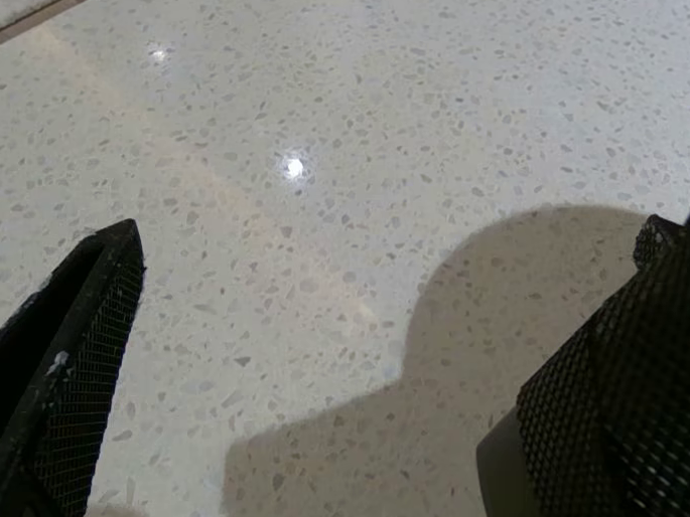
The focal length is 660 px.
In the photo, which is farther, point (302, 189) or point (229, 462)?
point (302, 189)

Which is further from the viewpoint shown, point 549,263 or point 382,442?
point 549,263

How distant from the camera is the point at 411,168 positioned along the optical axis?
0.770 ft

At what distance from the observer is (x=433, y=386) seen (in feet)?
0.63

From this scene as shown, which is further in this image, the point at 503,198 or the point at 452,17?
the point at 452,17

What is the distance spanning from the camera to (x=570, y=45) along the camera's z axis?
273 mm

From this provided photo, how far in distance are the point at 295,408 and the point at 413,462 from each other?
1.42 inches

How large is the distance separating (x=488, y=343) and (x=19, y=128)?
181 mm

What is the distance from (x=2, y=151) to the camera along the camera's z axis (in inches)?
8.96

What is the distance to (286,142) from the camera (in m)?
0.24

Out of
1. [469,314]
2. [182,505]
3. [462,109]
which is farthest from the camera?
[462,109]

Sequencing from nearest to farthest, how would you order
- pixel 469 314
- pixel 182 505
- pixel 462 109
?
1. pixel 182 505
2. pixel 469 314
3. pixel 462 109

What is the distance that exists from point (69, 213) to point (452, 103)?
0.15 metres

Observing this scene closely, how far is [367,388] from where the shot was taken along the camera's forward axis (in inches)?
7.48

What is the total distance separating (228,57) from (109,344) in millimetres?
197

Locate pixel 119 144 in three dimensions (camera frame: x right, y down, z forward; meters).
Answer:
(-0.081, -0.041, 0.233)

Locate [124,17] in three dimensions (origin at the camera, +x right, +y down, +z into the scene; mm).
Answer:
(-91, -100, 268)

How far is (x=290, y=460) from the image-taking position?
0.18m

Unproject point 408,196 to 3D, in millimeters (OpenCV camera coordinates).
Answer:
(22, -22, 228)

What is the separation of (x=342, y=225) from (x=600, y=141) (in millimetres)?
105

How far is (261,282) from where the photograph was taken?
0.21m

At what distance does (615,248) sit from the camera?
0.22 m

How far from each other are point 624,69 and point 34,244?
0.23 m
